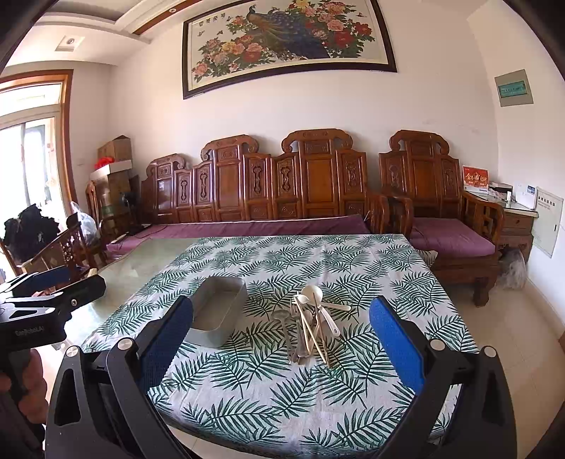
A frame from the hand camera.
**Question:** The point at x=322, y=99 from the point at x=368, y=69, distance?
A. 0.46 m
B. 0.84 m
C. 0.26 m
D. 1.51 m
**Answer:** A. 0.46 m

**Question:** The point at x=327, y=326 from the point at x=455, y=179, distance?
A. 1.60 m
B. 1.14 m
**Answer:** A. 1.60 m

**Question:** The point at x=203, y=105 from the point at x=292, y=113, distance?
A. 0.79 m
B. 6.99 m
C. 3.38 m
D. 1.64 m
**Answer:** A. 0.79 m

